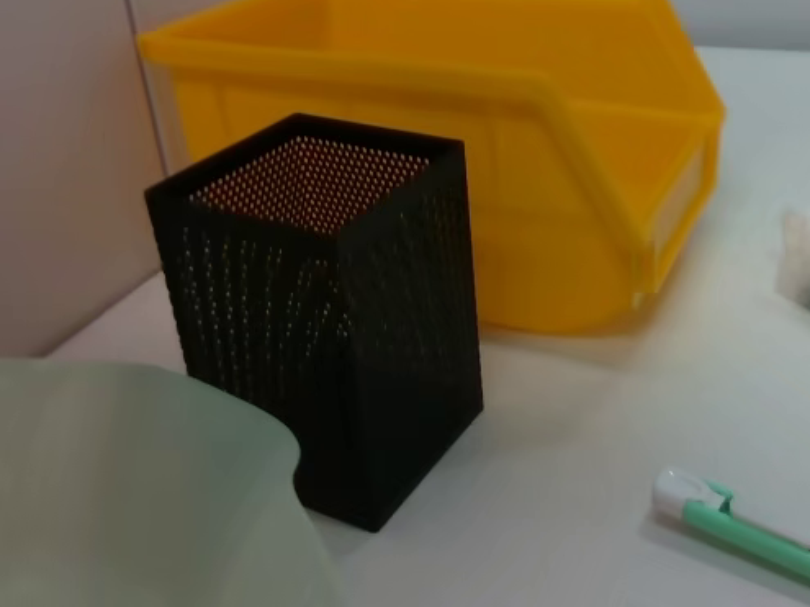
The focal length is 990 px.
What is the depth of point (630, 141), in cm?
47.8
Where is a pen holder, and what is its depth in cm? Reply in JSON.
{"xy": [315, 239], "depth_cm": 27.0}
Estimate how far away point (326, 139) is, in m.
0.35
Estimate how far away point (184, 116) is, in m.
0.42
